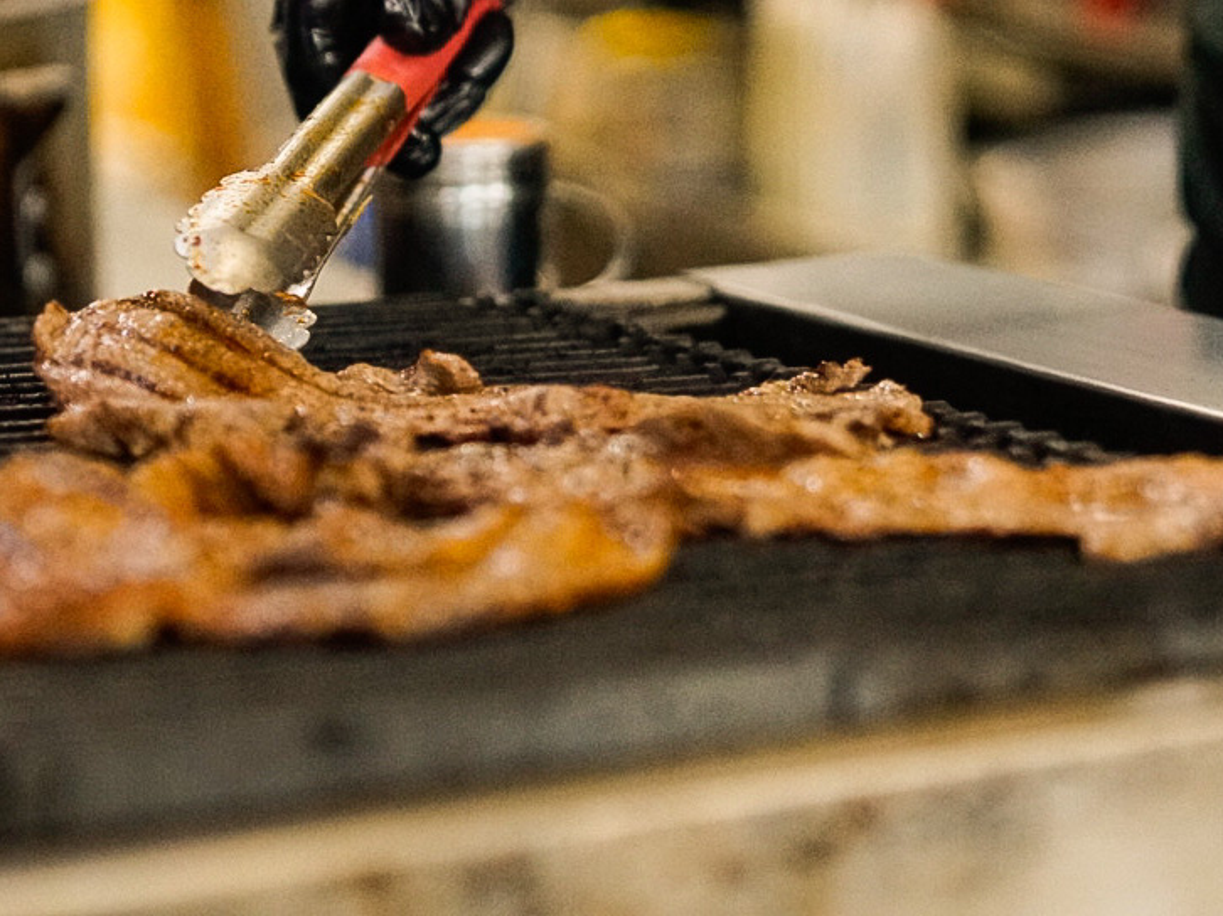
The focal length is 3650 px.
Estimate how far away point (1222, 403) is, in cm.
127.8
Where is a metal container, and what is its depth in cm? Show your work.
Position in the image: (494, 218)
Endpoints: (376, 219), (620, 218)
Apparent span = √((620 − 376)² + (219 − 218)²) = 244 px
Actual span ≈ 11.3 cm
Distance = focal length × actual span ÷ apparent span = 3650 × 11.3 ÷ 244 = 169.0 cm
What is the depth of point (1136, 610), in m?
1.097
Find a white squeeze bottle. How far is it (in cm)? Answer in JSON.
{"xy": [789, 58], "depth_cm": 281.0}
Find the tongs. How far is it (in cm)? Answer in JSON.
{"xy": [312, 187], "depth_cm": 131.2}
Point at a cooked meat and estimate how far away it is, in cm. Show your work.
Position in the image: (428, 399)
Endpoints: (42, 364), (930, 421)
Apparent span = √((930 − 42)² + (421 − 364)²) = 890 px
Actual span ≈ 30.9 cm
Distance = focal length × actual span ÷ apparent span = 3650 × 30.9 ÷ 890 = 126.7 cm
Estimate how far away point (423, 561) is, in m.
1.105
